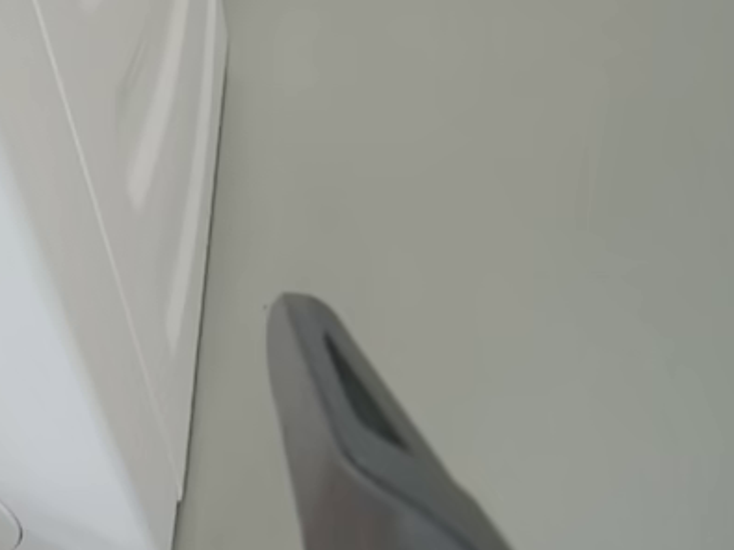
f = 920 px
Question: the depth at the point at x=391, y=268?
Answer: 0.569 m

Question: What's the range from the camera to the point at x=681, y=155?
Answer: 0.626 m

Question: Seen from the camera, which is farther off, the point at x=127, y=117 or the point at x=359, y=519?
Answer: The point at x=127, y=117

